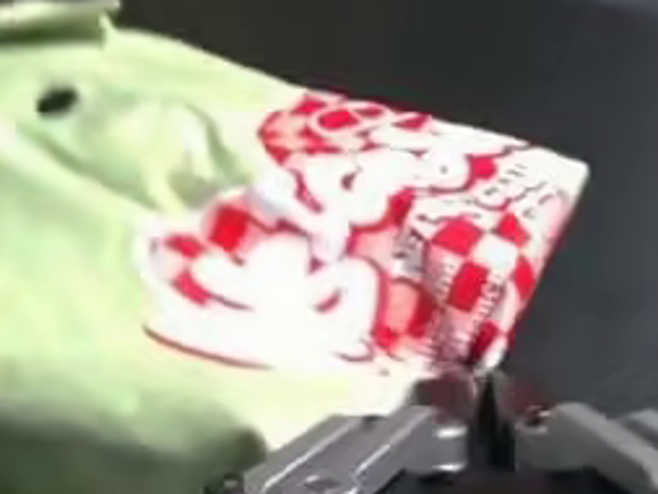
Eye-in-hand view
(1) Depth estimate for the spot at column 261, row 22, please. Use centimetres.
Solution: 48 cm
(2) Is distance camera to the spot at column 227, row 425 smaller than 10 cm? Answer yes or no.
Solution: No
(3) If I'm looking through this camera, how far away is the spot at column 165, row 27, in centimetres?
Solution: 47 cm
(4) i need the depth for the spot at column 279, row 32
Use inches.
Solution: 19 in
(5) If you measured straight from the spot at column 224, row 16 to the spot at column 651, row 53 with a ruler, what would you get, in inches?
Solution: 10 in
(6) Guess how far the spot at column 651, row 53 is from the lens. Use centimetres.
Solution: 46 cm
